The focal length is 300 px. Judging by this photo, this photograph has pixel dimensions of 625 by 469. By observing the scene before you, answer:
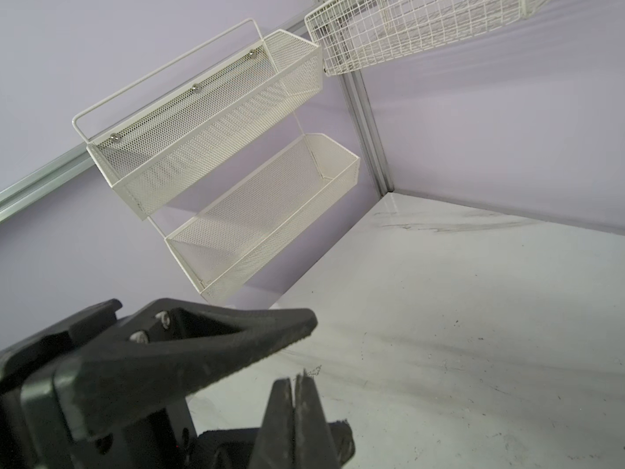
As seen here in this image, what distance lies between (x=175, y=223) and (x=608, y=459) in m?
0.573

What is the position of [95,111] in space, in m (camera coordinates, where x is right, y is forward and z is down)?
(-0.313, 0.398, -0.166)

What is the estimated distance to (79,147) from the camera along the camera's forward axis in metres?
0.390

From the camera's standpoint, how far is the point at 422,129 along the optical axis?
602mm

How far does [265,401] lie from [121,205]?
36.4 centimetres

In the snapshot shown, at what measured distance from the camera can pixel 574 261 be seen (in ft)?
1.405

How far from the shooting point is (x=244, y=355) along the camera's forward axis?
0.099 meters

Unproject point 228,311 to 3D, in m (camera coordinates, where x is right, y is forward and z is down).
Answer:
(-0.037, 0.129, 0.031)

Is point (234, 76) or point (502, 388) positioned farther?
point (234, 76)

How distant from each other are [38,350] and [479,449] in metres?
0.386

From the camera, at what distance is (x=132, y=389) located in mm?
83

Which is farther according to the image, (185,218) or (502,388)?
(185,218)

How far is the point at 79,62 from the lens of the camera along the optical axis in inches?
14.87

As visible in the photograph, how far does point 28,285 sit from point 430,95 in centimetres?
70.8

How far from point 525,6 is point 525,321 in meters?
0.328

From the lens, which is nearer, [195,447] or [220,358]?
[220,358]

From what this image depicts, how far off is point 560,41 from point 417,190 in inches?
14.14

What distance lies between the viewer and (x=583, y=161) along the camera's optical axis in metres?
0.437

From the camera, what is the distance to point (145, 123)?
0.424m

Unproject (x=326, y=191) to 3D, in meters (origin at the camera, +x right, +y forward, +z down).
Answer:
(0.020, 0.478, -0.067)

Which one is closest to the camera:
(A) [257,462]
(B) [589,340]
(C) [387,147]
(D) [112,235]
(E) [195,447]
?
(A) [257,462]

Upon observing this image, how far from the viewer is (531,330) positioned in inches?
15.20

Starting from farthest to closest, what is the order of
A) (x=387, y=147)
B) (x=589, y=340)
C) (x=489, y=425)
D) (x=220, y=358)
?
1. (x=387, y=147)
2. (x=589, y=340)
3. (x=489, y=425)
4. (x=220, y=358)
